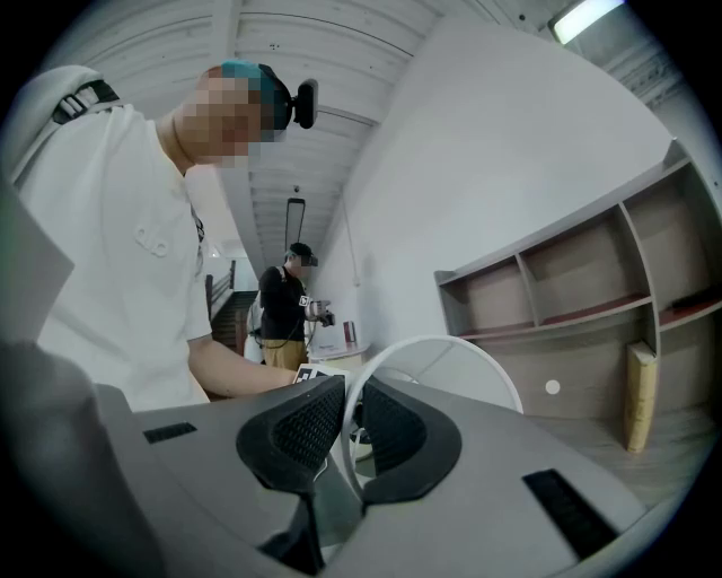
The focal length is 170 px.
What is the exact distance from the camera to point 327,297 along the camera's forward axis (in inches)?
118.22

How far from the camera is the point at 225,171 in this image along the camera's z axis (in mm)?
1424

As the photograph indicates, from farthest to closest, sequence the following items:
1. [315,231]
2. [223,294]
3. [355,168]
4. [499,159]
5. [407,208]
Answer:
1. [223,294]
2. [315,231]
3. [355,168]
4. [407,208]
5. [499,159]

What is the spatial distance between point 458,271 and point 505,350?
1.291ft

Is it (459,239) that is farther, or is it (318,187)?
(318,187)

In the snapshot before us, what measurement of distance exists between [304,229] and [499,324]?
10.489 feet

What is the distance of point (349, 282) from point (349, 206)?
3.171ft

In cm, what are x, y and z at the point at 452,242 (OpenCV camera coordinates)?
(44.6, -23.3, 74.8)

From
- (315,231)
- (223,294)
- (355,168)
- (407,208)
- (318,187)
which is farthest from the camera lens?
(223,294)

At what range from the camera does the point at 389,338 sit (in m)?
1.29

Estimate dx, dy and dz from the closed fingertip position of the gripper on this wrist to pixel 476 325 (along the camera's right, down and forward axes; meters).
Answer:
(0.501, 0.097, 0.530)

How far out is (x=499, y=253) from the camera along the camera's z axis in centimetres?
54.3

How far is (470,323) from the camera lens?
661 millimetres

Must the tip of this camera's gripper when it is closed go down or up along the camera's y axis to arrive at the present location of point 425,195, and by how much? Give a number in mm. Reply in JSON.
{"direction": "up", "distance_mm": 602}

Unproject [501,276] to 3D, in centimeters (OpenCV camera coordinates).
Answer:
(53.3, -5.5, 53.7)

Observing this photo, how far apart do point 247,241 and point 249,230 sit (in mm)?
292

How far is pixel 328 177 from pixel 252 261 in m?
2.56

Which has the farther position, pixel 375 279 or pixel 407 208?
pixel 375 279

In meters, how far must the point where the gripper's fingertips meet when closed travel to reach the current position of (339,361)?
1.04

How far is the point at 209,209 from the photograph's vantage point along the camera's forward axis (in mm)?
2966

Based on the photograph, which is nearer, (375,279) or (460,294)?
(460,294)

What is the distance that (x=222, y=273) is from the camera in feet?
15.40

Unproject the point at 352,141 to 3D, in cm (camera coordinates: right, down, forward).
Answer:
(-9.0, -173.0, 161.4)

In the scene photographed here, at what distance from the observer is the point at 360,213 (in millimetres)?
1706

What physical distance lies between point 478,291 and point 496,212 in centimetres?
32.9

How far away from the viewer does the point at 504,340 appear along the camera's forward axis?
522 millimetres

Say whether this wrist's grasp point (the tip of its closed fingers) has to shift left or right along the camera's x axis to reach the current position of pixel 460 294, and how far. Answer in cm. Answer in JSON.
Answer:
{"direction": "right", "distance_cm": 45.1}
